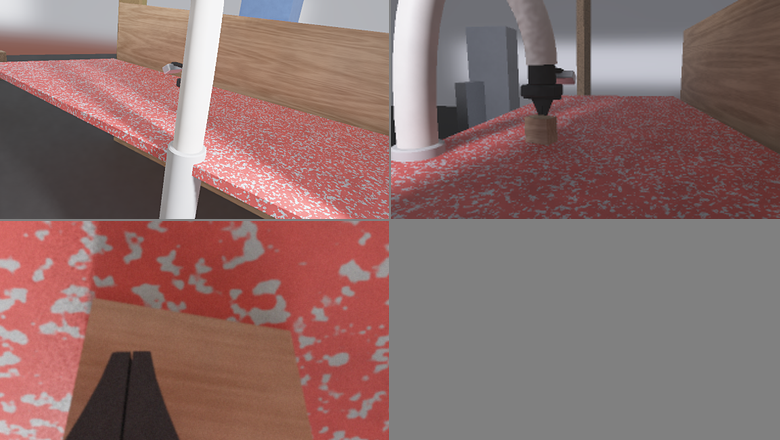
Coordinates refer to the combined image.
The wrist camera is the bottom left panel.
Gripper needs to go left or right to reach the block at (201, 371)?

Right, no doubt.

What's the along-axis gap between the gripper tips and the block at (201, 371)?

Roughly 10 millimetres ahead of the tips.

